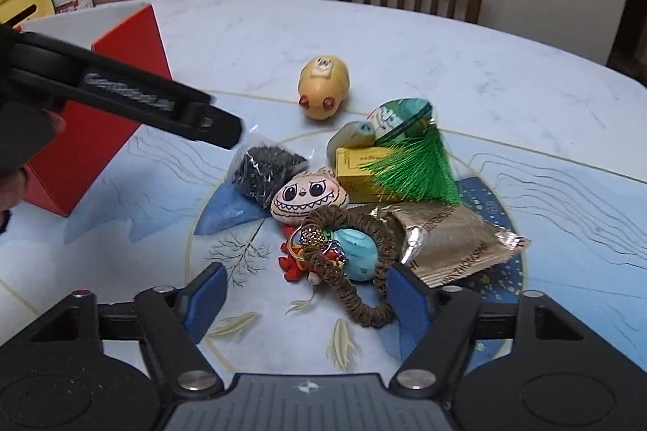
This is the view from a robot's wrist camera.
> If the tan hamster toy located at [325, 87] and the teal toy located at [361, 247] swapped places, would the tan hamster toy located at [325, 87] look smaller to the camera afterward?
no
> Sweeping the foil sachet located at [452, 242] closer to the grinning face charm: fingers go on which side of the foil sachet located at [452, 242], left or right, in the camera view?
right
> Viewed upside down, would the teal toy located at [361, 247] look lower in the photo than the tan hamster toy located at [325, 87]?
no
